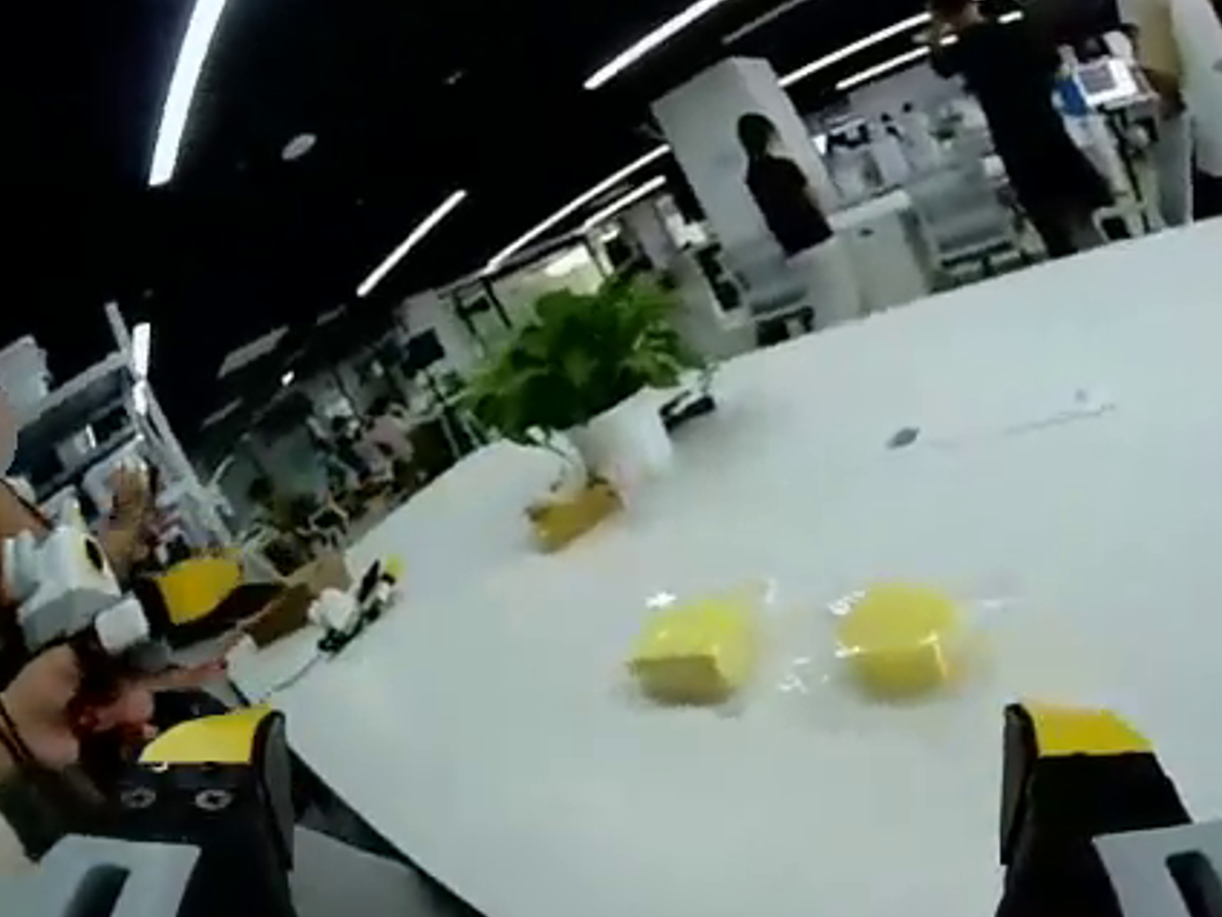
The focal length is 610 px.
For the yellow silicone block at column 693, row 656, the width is 9.6 cm.
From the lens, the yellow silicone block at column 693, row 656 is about 43.1 cm away.
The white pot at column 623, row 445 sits 93.5 cm from the camera.
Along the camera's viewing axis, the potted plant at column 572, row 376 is 81.6 cm out.
